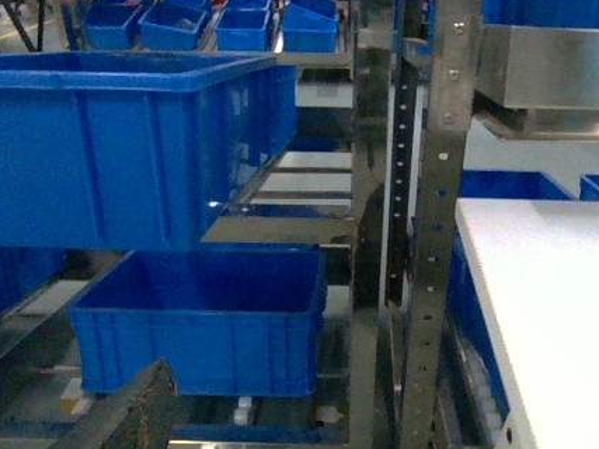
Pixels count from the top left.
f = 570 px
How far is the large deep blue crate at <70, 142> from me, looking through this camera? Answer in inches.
21.5
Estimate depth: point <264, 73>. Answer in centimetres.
88.2
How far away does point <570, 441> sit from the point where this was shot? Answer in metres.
0.320
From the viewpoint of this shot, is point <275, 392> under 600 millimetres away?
No
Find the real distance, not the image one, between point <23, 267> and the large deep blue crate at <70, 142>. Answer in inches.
39.8
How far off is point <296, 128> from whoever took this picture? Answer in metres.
1.380
